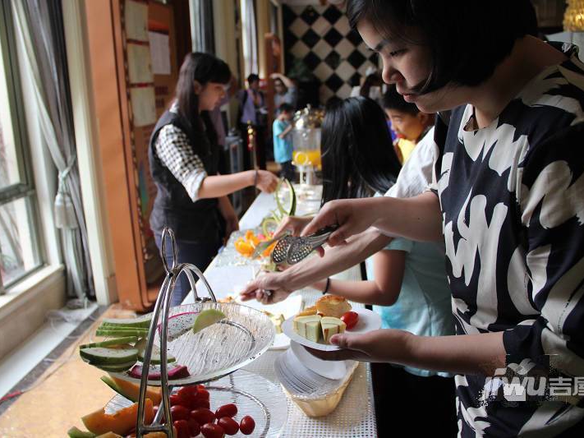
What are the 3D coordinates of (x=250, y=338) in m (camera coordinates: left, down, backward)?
(0.07, 0.20, -0.90)

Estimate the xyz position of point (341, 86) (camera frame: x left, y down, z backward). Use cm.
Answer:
(-96, -259, -1035)

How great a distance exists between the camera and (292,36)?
1033cm

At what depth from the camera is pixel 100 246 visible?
10.6ft

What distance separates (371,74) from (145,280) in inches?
143

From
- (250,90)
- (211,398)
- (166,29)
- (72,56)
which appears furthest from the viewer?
(250,90)

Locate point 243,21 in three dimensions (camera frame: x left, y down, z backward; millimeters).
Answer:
(675, -2745, -7357)

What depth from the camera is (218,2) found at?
541cm

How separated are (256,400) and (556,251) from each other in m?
0.59

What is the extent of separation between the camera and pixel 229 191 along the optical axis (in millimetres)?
2386

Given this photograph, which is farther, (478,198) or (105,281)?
(105,281)

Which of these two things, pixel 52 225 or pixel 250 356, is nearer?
pixel 250 356

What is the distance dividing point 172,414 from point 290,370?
297 millimetres

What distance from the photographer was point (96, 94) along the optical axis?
2919mm

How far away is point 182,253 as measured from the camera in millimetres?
2577

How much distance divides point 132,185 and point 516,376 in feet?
8.72

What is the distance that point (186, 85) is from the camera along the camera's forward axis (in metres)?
2.36

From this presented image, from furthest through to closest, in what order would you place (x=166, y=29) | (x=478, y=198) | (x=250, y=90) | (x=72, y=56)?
(x=250, y=90) → (x=166, y=29) → (x=72, y=56) → (x=478, y=198)

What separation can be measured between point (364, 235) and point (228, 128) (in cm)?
478

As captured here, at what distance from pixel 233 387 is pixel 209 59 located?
1.75m

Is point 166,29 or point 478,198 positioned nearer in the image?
point 478,198

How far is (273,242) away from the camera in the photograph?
1.46 m

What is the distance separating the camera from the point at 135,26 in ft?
10.2
